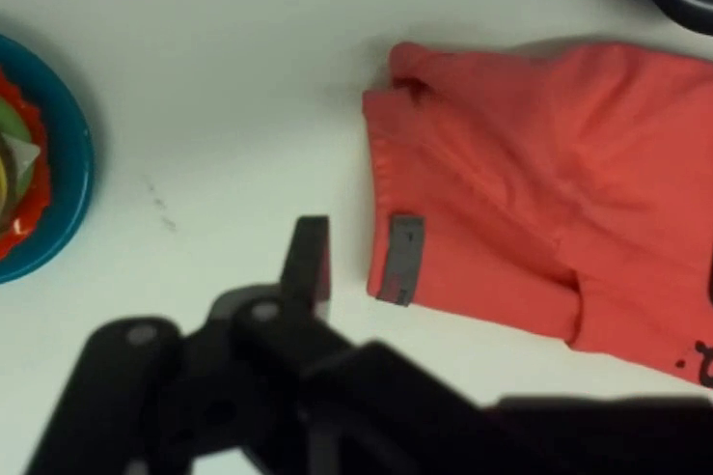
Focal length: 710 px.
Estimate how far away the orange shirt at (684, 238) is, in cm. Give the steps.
Physical span: about 13.2 cm
Opposite edges: (676, 54), (691, 382)
Span in pixels = sqrt((691 - 676)^2 + (382 - 54)^2) = 328 px
Depth = focal length * physical span / span in pixels = 710 * 13.2 / 328 = 28.6 cm
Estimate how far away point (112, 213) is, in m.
0.28
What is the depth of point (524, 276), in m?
0.27
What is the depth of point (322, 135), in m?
0.28
